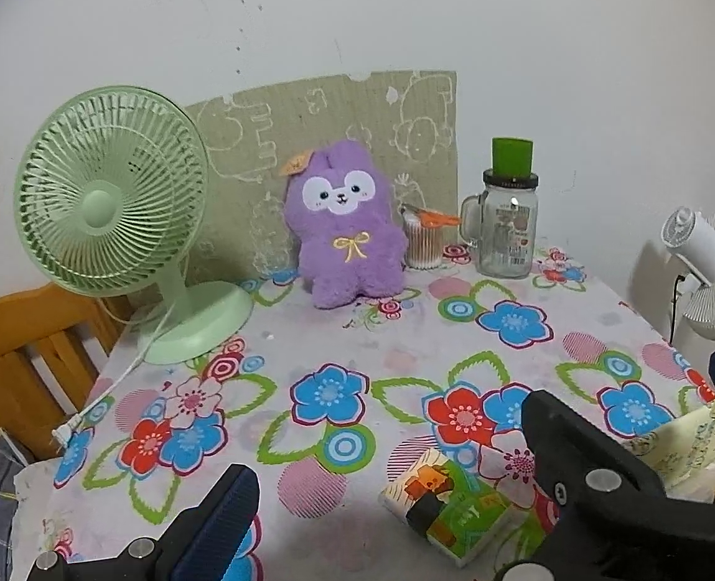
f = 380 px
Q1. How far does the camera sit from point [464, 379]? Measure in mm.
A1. 337 mm

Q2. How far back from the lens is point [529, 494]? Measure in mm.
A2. 222 mm

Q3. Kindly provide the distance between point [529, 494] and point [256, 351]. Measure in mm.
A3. 317 mm

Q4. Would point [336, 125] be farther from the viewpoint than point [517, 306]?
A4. yes

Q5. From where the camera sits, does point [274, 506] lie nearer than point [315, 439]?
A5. yes

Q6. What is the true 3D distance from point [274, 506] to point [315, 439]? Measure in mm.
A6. 69 mm

